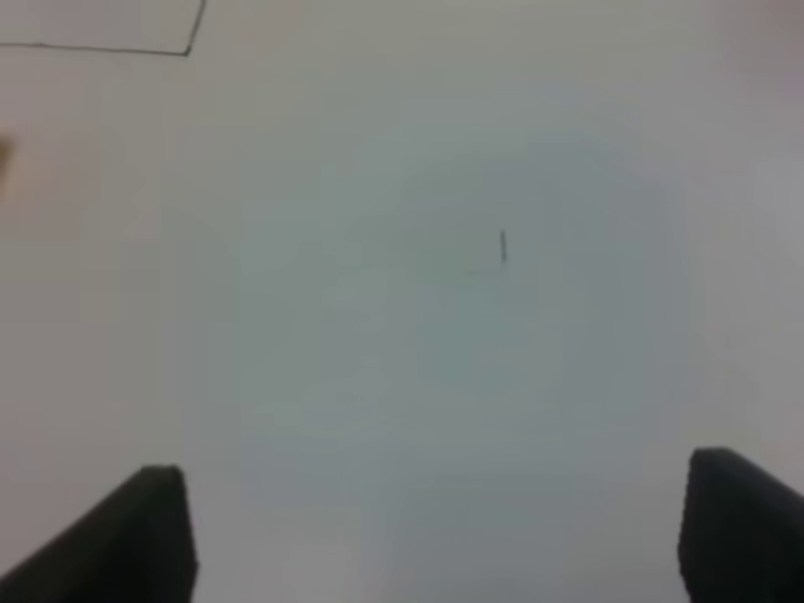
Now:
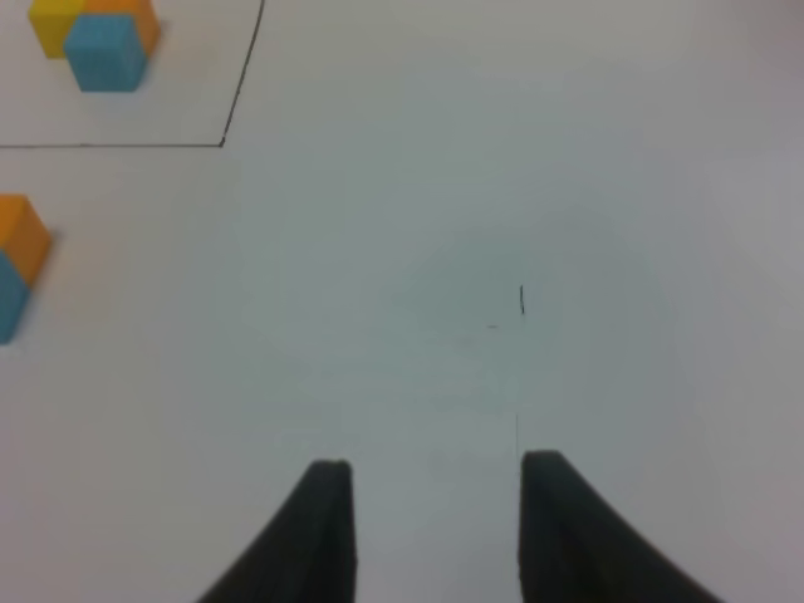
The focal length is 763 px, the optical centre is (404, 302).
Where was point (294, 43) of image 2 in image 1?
out of view
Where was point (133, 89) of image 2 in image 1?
out of view
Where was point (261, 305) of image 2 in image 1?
[226, 233]
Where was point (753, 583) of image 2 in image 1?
hidden
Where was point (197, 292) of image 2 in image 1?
[158, 214]
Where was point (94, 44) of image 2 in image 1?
out of view
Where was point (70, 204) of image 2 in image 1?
[24, 110]
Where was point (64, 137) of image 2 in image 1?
[19, 36]
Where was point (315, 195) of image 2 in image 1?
[288, 116]
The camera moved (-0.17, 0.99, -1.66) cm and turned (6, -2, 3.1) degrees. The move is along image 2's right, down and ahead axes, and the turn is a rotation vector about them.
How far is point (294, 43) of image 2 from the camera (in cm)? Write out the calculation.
Same point in image 1: out of view, so can't triangulate
Depth: about 60.9 cm
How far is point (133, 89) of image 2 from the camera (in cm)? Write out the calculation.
Same point in image 1: out of view, so can't triangulate
Depth: about 57.0 cm
